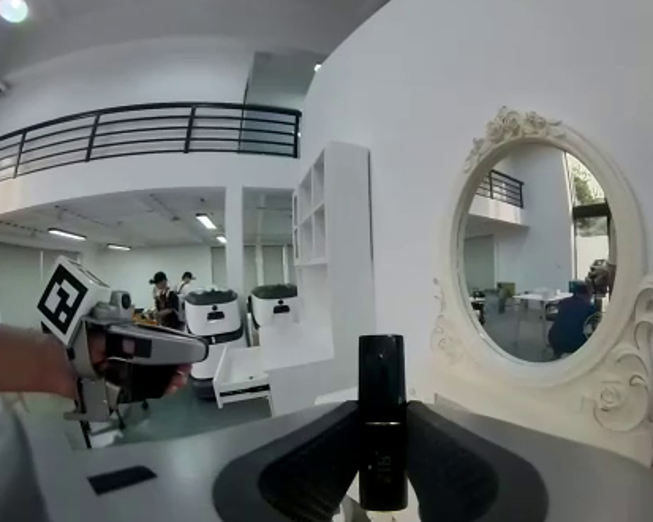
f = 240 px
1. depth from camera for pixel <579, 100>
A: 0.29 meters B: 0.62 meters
A
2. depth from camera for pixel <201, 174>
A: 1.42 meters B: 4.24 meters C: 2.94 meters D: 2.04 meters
C
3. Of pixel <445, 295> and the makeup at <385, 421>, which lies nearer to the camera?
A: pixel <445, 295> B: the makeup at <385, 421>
B
